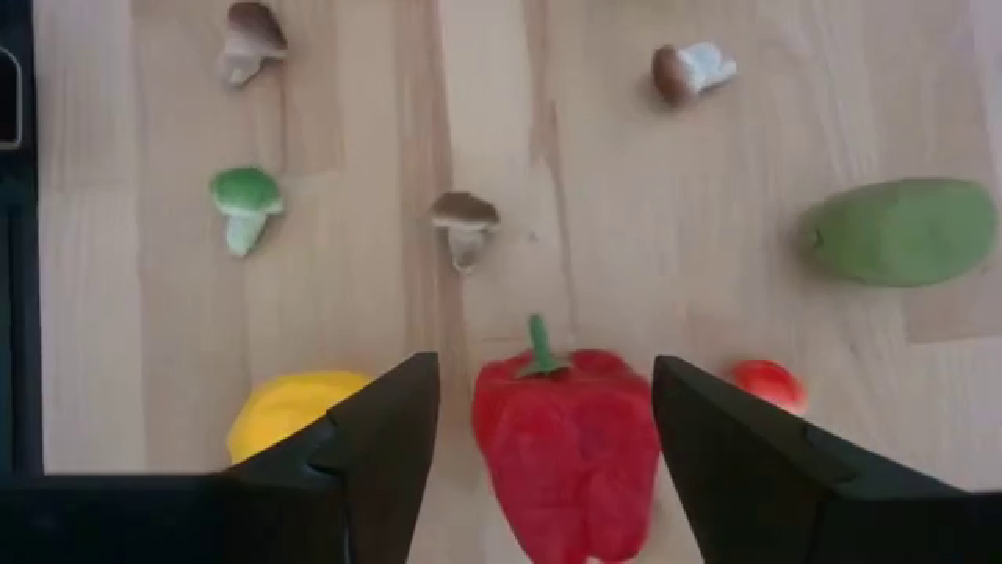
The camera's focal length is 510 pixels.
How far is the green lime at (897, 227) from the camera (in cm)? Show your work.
Actual size ≈ 4.0 cm
Endpoints: (897, 180), (897, 287)
Size in pixels = 287 - 180 = 107 px
Distance from the camera = focal length × actual size / size in pixels = 510 × 4.0 / 107 = 19.1 cm
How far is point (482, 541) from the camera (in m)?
0.211
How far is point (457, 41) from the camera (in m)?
0.227
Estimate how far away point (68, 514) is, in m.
0.035
